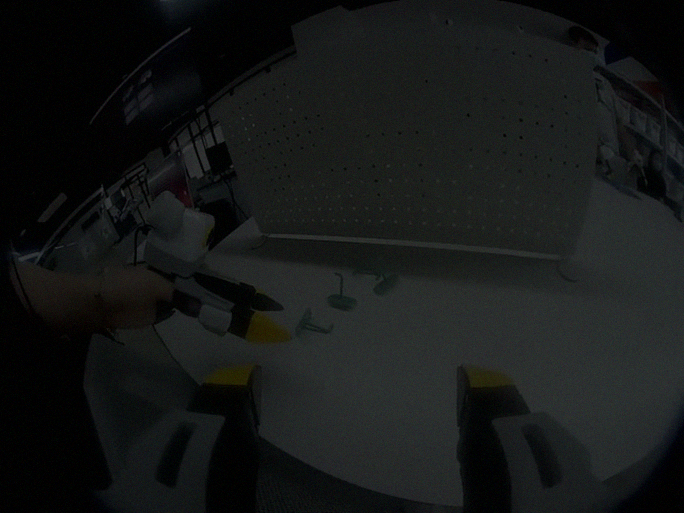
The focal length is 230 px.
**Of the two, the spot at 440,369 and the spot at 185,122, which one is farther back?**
the spot at 185,122

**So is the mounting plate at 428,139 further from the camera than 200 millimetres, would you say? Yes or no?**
yes

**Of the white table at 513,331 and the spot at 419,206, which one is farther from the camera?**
the spot at 419,206

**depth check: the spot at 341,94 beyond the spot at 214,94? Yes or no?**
no

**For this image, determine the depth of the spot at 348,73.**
~249 millimetres

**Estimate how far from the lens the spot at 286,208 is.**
~478 millimetres

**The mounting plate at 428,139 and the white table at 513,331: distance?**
~287 millimetres

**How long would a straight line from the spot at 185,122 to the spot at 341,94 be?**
~566 millimetres

